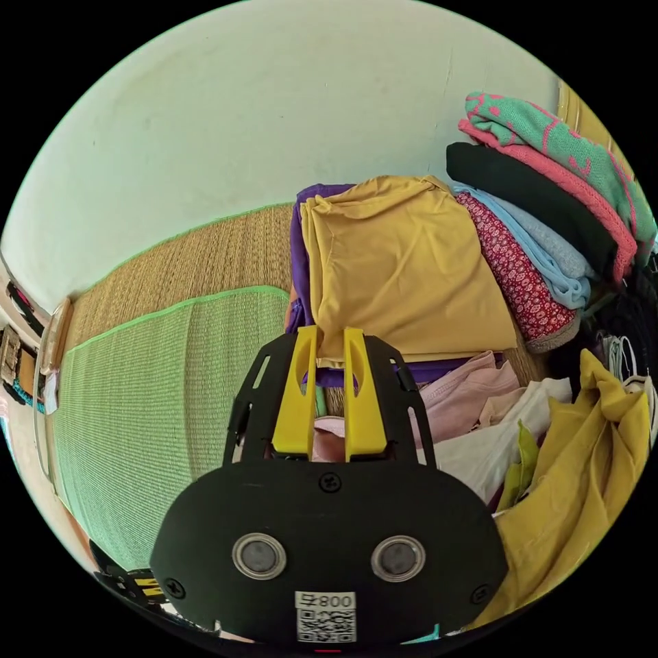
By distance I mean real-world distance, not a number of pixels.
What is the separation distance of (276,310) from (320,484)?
28.3 centimetres

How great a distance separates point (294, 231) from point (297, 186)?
0.748 ft

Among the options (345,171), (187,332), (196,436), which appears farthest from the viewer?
(345,171)

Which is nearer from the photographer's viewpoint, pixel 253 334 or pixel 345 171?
pixel 253 334

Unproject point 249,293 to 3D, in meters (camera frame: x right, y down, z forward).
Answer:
(-0.146, -0.072, 0.319)

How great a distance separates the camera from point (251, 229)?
1.309 feet

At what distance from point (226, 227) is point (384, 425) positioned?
54.6cm

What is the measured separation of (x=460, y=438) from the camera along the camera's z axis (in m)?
0.142

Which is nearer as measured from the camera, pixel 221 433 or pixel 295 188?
pixel 221 433

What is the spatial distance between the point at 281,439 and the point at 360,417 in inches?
1.19

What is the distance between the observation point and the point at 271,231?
1.288ft

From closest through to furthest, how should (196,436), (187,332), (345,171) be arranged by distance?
(196,436)
(187,332)
(345,171)

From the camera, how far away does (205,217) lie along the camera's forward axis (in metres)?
0.408

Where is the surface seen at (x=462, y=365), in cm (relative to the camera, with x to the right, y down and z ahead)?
(16.6, 4.1, 20.9)

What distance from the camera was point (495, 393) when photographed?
0.182 m

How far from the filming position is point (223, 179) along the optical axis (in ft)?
1.094

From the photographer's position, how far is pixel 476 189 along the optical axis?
29.4 centimetres

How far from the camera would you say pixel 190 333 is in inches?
11.26

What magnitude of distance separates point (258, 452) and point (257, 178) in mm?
537

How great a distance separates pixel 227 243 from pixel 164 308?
0.669 feet

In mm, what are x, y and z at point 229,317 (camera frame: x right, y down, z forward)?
(-173, -28, 299)

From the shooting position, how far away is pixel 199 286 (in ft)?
1.094

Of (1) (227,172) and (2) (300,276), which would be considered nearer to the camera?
(2) (300,276)
